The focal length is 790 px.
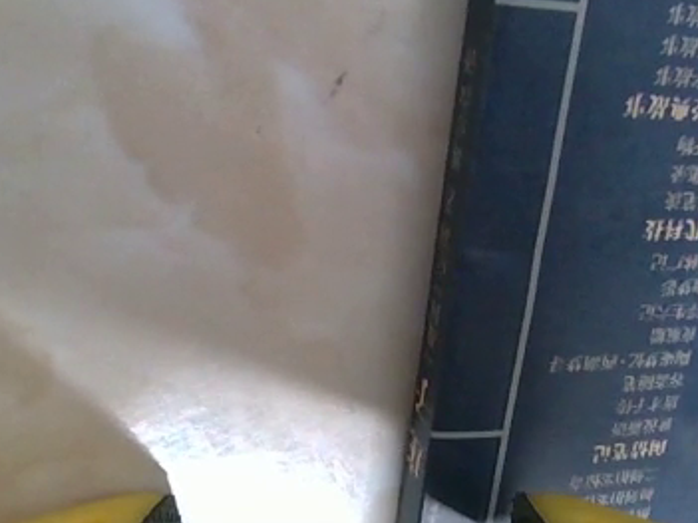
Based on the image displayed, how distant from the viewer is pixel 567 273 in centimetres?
9.2

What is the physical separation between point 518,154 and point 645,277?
0.024 meters

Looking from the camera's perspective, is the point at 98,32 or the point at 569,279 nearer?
the point at 98,32

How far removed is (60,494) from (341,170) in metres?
0.047

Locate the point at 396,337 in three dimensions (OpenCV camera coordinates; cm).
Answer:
(0.6, 0.9, 9.5)

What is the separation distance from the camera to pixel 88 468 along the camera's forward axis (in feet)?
0.281

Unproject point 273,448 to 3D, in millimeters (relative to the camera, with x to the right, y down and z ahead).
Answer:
(-9, 22, 94)

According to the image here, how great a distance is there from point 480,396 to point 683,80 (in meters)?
0.043

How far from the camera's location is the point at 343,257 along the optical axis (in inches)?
3.48

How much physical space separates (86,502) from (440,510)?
42 mm

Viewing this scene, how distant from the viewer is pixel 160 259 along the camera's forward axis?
0.264ft

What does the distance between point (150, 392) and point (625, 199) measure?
0.190 feet

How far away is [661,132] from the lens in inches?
3.49

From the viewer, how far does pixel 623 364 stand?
9.8 cm

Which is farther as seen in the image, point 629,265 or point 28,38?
point 629,265

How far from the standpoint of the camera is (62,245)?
0.076 meters

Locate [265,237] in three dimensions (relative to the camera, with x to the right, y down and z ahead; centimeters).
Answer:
(-0.9, -0.3, 8.4)

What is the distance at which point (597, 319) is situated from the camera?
9.5 cm

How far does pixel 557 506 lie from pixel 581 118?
0.139 ft

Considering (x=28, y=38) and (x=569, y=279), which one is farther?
(x=569, y=279)

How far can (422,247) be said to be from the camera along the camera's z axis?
92mm
